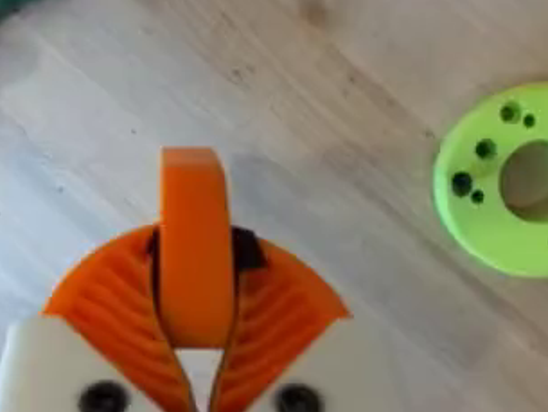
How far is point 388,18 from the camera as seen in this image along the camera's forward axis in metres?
0.34

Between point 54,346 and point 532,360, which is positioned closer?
point 54,346

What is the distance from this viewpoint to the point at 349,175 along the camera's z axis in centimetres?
34.6

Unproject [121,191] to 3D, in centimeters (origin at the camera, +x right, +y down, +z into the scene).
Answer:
(-8.2, -0.8, 34.9)

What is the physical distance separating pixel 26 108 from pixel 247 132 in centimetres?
12.1

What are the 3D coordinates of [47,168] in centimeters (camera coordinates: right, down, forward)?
(-12.4, -2.1, 34.9)

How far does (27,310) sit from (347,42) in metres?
0.22

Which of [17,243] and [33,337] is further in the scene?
[17,243]

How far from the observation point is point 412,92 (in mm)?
344

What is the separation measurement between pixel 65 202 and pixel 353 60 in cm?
16.9

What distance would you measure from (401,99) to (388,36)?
0.03m

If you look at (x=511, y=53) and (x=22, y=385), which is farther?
(x=511, y=53)

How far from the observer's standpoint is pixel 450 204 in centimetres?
32.6

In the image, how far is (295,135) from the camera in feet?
1.13

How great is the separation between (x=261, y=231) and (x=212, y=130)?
0.06 metres

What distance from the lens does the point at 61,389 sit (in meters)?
0.13

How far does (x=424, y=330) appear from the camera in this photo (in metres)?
0.35

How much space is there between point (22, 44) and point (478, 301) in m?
0.28

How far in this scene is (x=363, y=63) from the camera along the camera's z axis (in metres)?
0.34

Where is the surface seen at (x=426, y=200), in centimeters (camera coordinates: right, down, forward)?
(7.6, -0.2, 34.5)

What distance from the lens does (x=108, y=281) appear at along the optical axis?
0.538 ft
